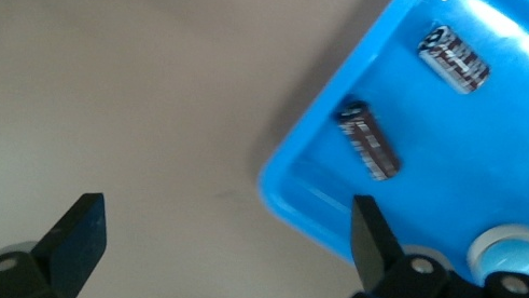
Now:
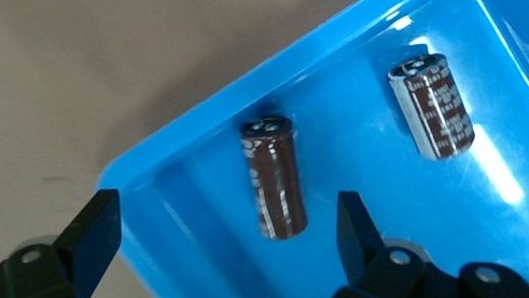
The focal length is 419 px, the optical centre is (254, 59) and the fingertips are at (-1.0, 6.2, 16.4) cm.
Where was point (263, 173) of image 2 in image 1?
[361, 141]
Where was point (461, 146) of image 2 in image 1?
[483, 77]
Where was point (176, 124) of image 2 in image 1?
[296, 131]
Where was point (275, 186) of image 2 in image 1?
[371, 147]
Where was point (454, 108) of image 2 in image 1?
[468, 57]
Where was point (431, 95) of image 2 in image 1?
[449, 54]
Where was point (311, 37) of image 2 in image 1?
[361, 48]
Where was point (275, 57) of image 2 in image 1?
[343, 68]
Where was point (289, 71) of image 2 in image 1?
[354, 71]
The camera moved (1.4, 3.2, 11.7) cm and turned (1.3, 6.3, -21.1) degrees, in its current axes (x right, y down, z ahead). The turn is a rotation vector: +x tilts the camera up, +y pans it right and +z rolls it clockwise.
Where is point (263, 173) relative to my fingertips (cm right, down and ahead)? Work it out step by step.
Match in image 1: (361, 141)
Lens distortion: small
Corrected for the turn = (361, 141) rotated by (-1.3, -6.3, 21.1) degrees = (277, 174)
Disparity in x = 277 - 263 = 14 px
Pixels from centre = 277 - 254 = 23 px
Depth = (focal length · move right - pixels from centre · move ahead) / disparity = (419 · 1.4 - 23 · 11.7) / 14 = (586.6 - 269.1) / 14 = 317.5 / 14 = 22.7 cm
Right of the camera = (x - centre x) · depth / focal length = (263 - 254) · 22.7 / 419 = 0.5 cm
Down from the camera = (y - centre y) · depth / focal length = (173 - 59) · 22.7 / 419 = 6.2 cm
Offset = (right, down, depth) - fingertips = (0.5, 6.2, 22.7) - (-1.0, 6.2, 16.4) = (1.5, 0.0, 6.3) cm
Between the fingers? no
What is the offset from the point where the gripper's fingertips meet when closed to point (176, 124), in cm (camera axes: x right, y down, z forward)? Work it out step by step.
Match in image 1: (296, 131)
Lens distortion: small
Corrected for the turn = (296, 131) rotated by (-1.3, -6.3, 21.1) degrees = (220, 142)
Disparity in x = 220 - 176 = 44 px
Pixels from centre = 220 - 254 = -34 px
Depth = (focal length · move right - pixels from centre · move ahead) / disparity = (419 · 1.4 - (-34) · 11.7) / 44 = (586.6 - (-397.8)) / 44 = 984.4 / 44 = 22.4 cm
Right of the camera = (x - centre x) · depth / focal length = (176 - 254) · 22.4 / 419 = -4.2 cm
Down from the camera = (y - centre y) · depth / focal length = (124 - 59) · 22.4 / 419 = 3.5 cm
Offset = (right, down, depth) - fingertips = (-4.2, 3.5, 22.4) - (-1.0, 6.2, 16.4) = (-3.2, -2.7, 6.0) cm
Between the fingers? no
